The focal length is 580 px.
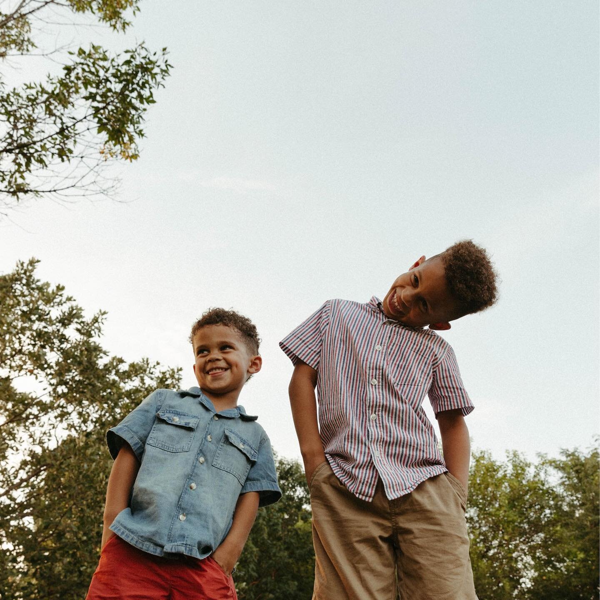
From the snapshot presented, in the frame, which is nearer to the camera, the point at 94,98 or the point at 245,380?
the point at 245,380

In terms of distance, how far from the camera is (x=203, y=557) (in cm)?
205

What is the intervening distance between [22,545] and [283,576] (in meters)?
12.4

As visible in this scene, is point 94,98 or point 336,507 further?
point 94,98

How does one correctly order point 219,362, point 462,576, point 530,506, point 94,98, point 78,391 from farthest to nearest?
point 530,506 → point 78,391 → point 94,98 → point 219,362 → point 462,576

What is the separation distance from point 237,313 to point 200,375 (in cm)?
39

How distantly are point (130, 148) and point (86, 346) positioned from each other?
5.37 m

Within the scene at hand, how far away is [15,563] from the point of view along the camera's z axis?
796 centimetres

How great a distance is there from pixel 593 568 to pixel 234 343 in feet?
71.3

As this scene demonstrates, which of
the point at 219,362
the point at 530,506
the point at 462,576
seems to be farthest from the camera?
the point at 530,506

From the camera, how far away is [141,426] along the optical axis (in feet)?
7.64

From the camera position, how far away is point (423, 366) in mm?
2463

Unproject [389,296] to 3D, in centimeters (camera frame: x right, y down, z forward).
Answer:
(40, -2, 260)

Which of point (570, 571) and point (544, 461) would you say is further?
point (544, 461)

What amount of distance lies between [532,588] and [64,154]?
22.2 m

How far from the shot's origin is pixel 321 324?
101 inches

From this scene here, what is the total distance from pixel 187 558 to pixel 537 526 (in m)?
24.1

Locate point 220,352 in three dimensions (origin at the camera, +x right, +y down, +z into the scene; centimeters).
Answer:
(-36, 24, 262)

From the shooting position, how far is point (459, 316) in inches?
99.7

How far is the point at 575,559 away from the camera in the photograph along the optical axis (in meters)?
20.3

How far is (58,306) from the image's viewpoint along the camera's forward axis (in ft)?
32.6

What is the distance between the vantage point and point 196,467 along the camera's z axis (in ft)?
7.37

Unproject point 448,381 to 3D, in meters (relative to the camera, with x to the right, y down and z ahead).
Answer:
(0.64, 0.35, 2.51)
